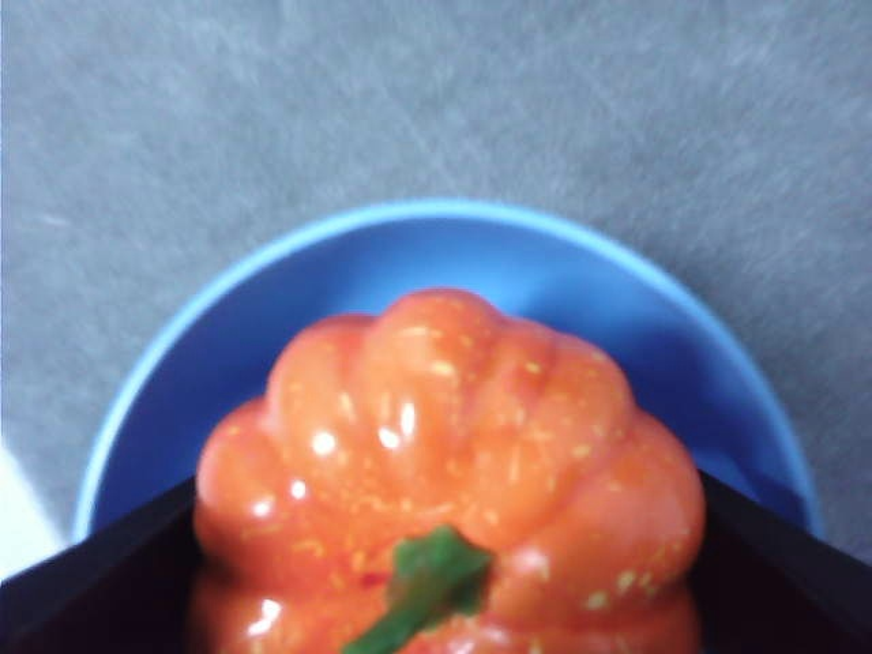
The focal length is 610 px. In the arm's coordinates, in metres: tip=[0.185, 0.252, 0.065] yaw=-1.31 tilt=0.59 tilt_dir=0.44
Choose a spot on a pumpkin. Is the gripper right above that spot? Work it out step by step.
Pumpkin: pixel (450, 465)
Where the gripper would land: (451, 472)
Error right in the image ≈ 0.005 m
Error up in the image ≈ 0.002 m
Image right, in the arm's axes = (cos(yaw), sin(yaw)) = (cos(-1.31), sin(-1.31)) = (0.258, -0.966)
Image up, in the arm's axes = (-sin(yaw), cos(yaw)) = (0.966, 0.258)
Move = error right · image right + error up · image up = 0.005 · (0.258, -0.966) + 0.002 · (0.966, 0.258) = (0.003, -0.004) m
Goal = tip + move = (0.185, 0.252) + (0.003, -0.004) = (0.188, 0.248) m
Length of the move = √(0.003² + (-0.004)²) = 0.005 m
Lined up (within 0.02 m)? 0.005 < 0.02, so yes
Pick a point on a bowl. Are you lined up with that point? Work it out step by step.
Bowl: pixel (206, 353)
Where the gripper would land: (451, 472)
Error right in the image ≈ -0.051 m
Error up in the image ≈ 0.023 m
Image right, in the arm's axes = (cos(yaw), sin(yaw)) = (cos(-1.31), sin(-1.31)) = (0.258, -0.966)
Image up, in the arm's axes = (-sin(yaw), cos(yaw)) = (0.966, 0.258)
Move = error right · image right + error up · image up = -0.051 · (0.258, -0.966) + 0.023 · (0.966, 0.258) = (0.009, 0.055) m
Goal = tip + move = (0.185, 0.252) + (0.009, 0.055) = (0.194, 0.307) m
Length of the move = √(0.009² + 0.055²) = 0.056 m
Lined up (within 0.02 m)? 0.056 ≥ 0.02, so no
